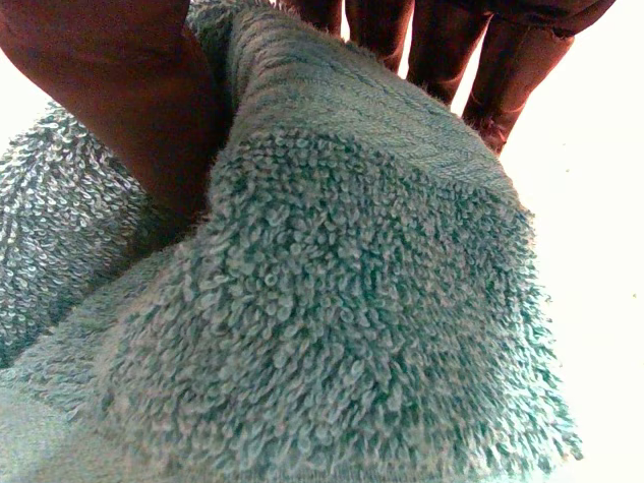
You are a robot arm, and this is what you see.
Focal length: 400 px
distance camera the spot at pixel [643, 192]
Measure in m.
I'd estimate 0.572 metres.
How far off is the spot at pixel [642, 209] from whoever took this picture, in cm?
57.0 centimetres from the camera.
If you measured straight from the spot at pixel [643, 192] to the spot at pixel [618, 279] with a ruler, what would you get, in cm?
Roughly 12.9 centimetres.
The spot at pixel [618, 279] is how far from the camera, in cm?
Looks like 57.3 centimetres.
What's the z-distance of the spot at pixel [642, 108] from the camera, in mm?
Its depth is about 587 millimetres.
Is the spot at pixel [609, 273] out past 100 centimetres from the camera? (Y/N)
N
